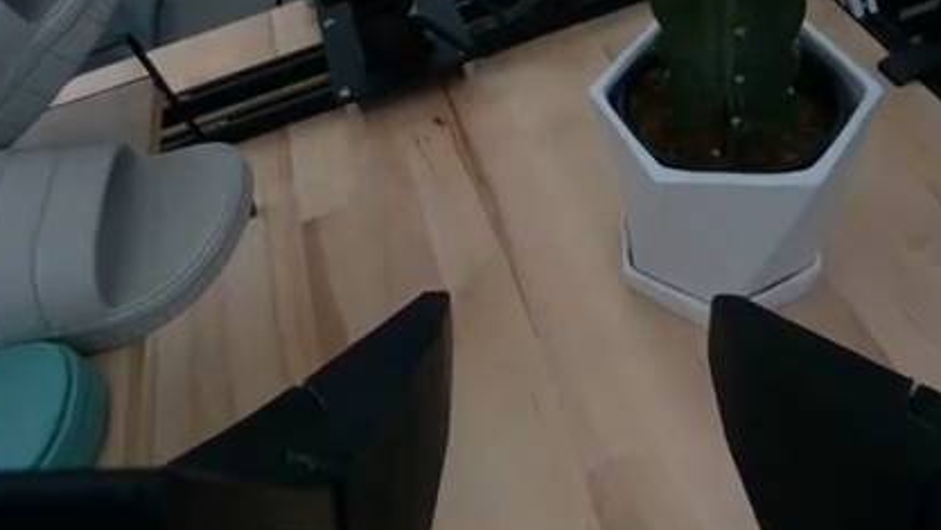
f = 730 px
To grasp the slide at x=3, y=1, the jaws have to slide left.
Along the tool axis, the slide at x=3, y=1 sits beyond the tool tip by 23.7cm.
